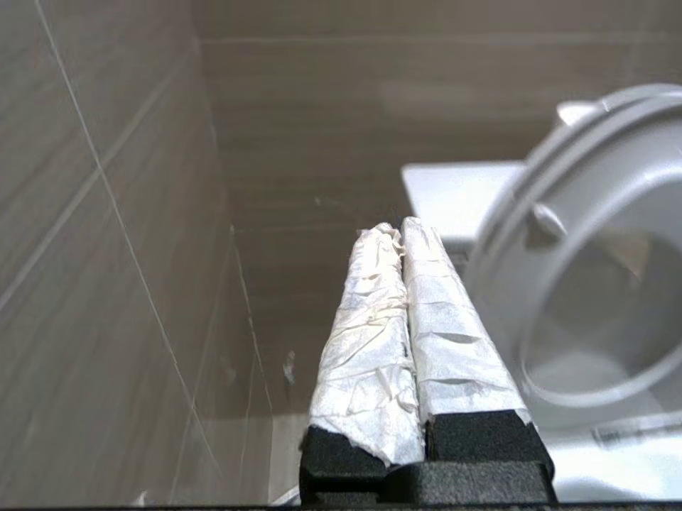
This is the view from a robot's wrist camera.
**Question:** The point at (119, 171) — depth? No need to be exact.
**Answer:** Around 37 centimeters.

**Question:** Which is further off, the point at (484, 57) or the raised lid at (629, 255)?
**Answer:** The point at (484, 57).

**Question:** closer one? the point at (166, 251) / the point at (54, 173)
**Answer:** The point at (54, 173).

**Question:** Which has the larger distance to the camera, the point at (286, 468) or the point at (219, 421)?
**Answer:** The point at (286, 468).

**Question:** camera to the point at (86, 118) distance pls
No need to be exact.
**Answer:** Around 32 centimeters.

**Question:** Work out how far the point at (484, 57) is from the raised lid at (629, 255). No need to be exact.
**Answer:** Around 34 centimeters.

